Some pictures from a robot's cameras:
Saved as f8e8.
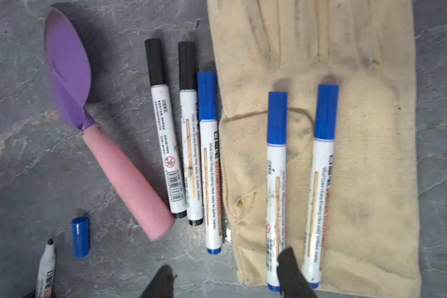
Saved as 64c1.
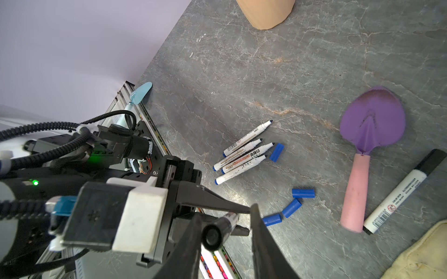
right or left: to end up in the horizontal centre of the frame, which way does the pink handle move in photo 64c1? Left
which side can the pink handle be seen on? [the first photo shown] Left
